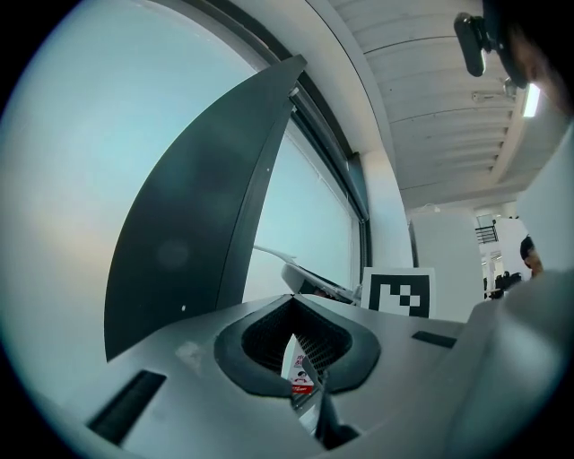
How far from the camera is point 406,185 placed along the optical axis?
5.559 feet

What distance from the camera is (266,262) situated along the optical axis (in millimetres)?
286

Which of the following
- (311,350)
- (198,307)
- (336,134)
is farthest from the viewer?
(336,134)

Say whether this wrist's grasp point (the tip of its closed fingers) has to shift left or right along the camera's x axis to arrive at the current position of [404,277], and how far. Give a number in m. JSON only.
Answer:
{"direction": "right", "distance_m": 0.090}

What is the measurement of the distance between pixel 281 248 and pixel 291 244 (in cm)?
4.0

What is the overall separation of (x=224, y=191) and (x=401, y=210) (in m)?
1.042

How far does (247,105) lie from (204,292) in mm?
257

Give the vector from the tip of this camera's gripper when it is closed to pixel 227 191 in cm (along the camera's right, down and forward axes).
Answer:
(-7.6, -9.5, 2.7)

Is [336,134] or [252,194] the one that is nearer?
[252,194]

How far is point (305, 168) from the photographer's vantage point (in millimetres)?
476

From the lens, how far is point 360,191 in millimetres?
971

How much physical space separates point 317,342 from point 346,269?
0.715 meters

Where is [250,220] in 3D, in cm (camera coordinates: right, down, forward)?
(-4.8, -1.2, 16.3)

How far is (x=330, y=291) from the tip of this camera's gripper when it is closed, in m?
0.045

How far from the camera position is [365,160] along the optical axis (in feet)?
3.570

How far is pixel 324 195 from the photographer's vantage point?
1.878 ft

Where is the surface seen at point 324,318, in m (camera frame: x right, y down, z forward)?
(0.020, 0.052, 0.069)

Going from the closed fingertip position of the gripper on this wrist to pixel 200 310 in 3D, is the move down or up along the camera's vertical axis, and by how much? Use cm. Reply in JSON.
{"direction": "down", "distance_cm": 2.6}

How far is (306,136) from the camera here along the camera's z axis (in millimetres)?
364

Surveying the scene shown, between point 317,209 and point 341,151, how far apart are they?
938mm

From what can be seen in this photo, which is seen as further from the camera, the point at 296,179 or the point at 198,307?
the point at 296,179

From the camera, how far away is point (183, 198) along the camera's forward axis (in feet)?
0.326

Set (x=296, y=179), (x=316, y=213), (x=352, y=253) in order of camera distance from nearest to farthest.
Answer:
(x=296, y=179)
(x=316, y=213)
(x=352, y=253)

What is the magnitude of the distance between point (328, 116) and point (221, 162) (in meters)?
1.136

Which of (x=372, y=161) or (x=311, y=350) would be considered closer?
(x=311, y=350)

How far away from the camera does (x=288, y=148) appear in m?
0.405

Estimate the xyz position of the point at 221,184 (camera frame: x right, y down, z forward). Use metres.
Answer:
(-0.072, -0.048, 0.132)
